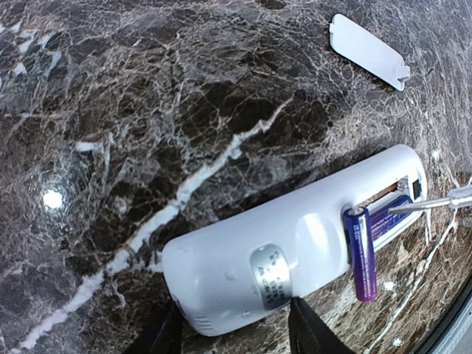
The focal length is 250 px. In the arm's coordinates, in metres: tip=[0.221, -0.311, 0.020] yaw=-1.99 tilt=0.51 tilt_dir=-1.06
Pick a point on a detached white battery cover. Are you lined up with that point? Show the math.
Detached white battery cover: pixel (352, 42)
Spot straight below the gripper: (235, 312)
Gap right in the picture ≈ 0.073 m
Gap up in the picture ≈ 0.127 m
Picture right, in the arm's axes = (cos(yaw), sin(yaw)) = (cos(-1.99), sin(-1.99)) = (-0.407, -0.913)
Picture up, in the arm's axes = (-sin(yaw), cos(yaw)) = (0.913, -0.407)
Move = gap right * picture right + gap up * picture up = 0.073 * (-0.407, -0.913) + 0.127 * (0.913, -0.407) = (0.086, -0.118) m
Goal = tip + move = (0.221, -0.311) + (0.086, -0.118) = (0.307, -0.429) m
Distance to move = sqrt(0.086^2 + (-0.118)^2) = 0.146 m
Lined up (within 0.02 m)? 0.146 >= 0.02, so no
